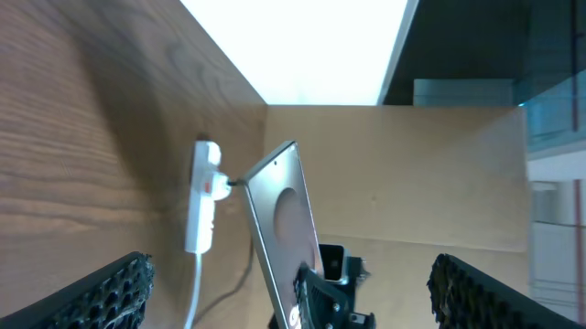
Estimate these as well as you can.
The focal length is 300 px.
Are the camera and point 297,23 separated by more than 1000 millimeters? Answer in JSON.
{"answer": false}

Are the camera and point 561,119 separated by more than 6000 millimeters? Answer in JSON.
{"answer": false}

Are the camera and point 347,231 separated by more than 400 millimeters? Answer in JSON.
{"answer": true}

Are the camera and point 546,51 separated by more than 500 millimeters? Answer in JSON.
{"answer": true}

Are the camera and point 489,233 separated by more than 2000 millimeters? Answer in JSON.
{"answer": false}

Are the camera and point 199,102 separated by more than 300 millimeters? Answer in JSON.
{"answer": true}

